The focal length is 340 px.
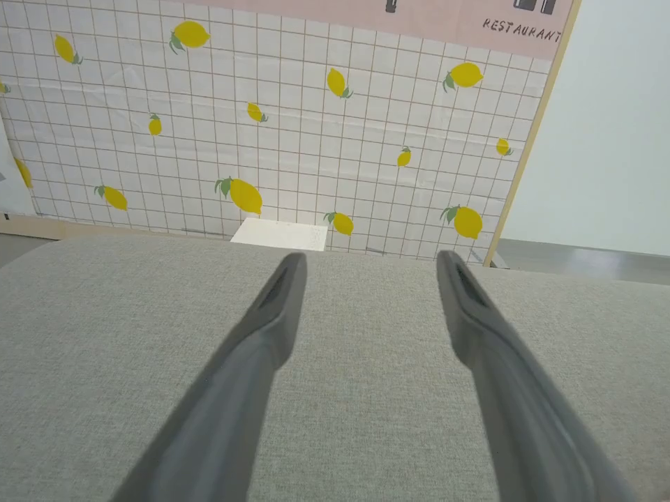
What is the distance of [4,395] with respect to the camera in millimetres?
230

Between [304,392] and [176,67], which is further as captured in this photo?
[176,67]

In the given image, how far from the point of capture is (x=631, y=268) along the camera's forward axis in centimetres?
117.5

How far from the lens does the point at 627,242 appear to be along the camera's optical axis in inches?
44.10

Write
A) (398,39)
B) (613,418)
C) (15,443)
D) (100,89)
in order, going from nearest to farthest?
(15,443)
(613,418)
(398,39)
(100,89)

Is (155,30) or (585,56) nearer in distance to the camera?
(155,30)

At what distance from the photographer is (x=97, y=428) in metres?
0.21

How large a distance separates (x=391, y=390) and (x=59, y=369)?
9.25 inches

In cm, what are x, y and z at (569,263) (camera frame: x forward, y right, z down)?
(117.1, 83.5, 4.7)

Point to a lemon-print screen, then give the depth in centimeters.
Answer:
(262, 139), 83.6 centimeters

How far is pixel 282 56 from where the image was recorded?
0.74 meters

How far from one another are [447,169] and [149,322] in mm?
753

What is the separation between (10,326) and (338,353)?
267mm

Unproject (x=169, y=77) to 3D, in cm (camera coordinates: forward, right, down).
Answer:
(77.1, -37.3, -39.2)

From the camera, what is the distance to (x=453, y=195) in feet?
2.90

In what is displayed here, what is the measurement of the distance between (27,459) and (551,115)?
1187mm

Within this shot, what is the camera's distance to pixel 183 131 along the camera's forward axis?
0.84 meters

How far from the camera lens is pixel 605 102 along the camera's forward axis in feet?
2.93
